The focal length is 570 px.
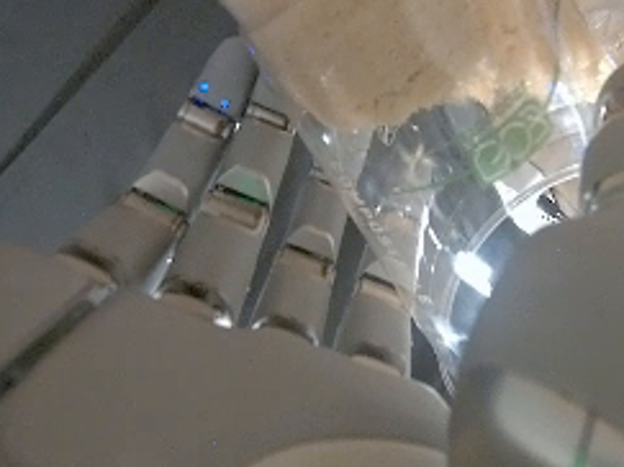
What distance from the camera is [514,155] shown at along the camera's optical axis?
112mm

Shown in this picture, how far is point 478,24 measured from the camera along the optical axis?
0.338 ft

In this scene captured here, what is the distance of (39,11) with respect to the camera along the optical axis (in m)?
0.45

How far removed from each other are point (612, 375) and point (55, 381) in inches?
2.09

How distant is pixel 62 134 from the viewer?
50.5 centimetres

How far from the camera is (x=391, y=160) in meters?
0.12

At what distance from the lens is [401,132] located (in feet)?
0.38

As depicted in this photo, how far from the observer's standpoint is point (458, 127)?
0.368 feet

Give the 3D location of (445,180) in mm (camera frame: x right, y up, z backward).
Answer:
(28, 10, -117)

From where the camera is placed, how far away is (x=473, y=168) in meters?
0.11

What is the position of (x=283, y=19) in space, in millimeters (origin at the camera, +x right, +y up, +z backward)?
(-5, 38, -108)

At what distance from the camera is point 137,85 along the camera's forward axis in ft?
1.68

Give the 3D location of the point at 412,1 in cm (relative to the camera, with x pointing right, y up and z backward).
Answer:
(1.9, 4.0, -10.2)
